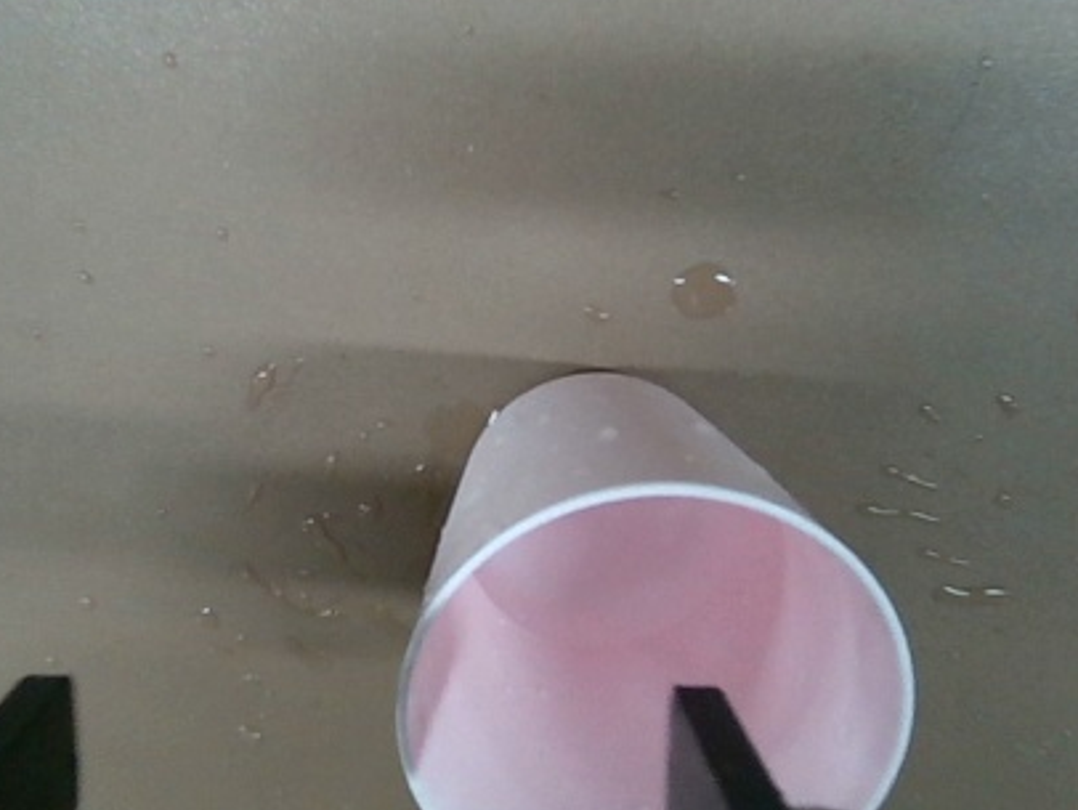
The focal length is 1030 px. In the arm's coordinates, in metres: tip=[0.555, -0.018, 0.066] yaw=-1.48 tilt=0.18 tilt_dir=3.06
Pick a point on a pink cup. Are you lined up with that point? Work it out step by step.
Pink cup: at (516, 686)
Going straight down, the gripper lands at: (402, 538)
Gap right in the picture ≈ 0.025 m
Gap up in the picture ≈ -0.015 m
Picture right, in the arm's axes = (cos(yaw), sin(yaw)) = (cos(-1.48), sin(-1.48)) = (0.091, -0.996)
Picture up, in the arm's axes = (-sin(yaw), cos(yaw)) = (0.996, 0.091)
Move = gap right × picture right + gap up × picture up = 0.025 × (0.091, -0.996) + (-0.015) × (0.996, 0.091) = (-0.013, -0.026) m
Goal = tip + move = (0.555, -0.018) + (-0.013, -0.026) = (0.542, -0.044) m
Distance to move = √((-0.013)² + (-0.026)²) = 0.029 m
Lined up (within 0.02 m)? 0.029 ≥ 0.02, so no
